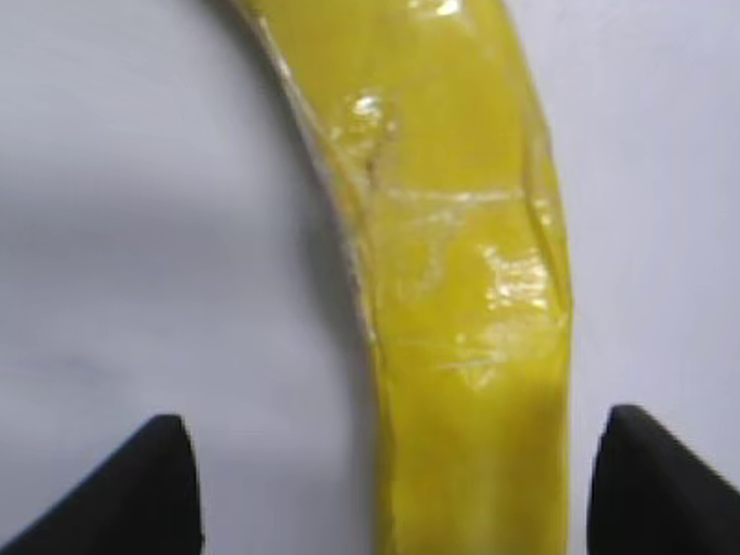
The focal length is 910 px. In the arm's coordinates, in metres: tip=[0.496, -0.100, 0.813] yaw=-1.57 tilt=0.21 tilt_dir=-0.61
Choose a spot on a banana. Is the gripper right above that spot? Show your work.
Banana: at (452, 261)
Going straight down, the gripper lands at: (396, 471)
Gap right in the image ~ 0.007 m
Gap up in the image ~ 0.029 m
Image right, in the arm's axes = (cos(yaw), sin(yaw)) = (cos(-1.57), sin(-1.57)) = (0.001, -1.000)
Image up, in the arm's axes = (-sin(yaw), cos(yaw)) = (1.000, 0.001)
Move = gap right * image right + gap up * image up = 0.007 * (0.001, -1.000) + 0.029 * (1.000, 0.001) = (0.029, -0.007) m
Target = tip + move = (0.496, -0.100) + (0.029, -0.007) = (0.525, -0.107) m
Length of the move = sqrt(0.029**2 + (-0.007)**2) = 0.030 m
Lined up (within 0.02 m)? 0.030 >= 0.02, so no
